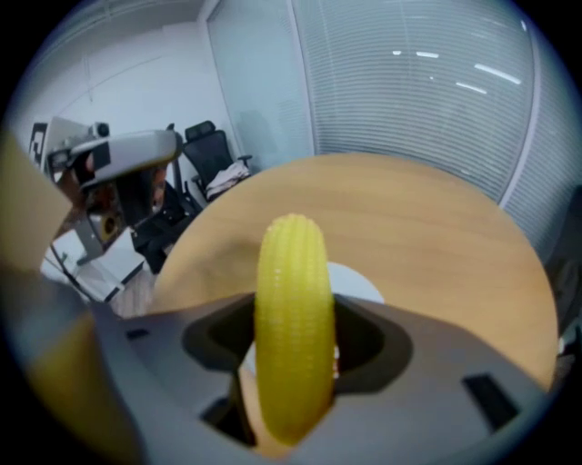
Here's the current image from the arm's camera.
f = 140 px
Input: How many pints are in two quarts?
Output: There are four pints in two quarts.
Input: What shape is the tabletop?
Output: The tabletop is rounded.
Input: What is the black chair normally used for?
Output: Sitting on
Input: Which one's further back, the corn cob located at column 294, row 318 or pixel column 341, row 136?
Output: pixel column 341, row 136
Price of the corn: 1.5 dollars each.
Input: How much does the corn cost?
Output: The corn costs 1.5 dollars each.
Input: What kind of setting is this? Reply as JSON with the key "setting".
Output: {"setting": "office"}
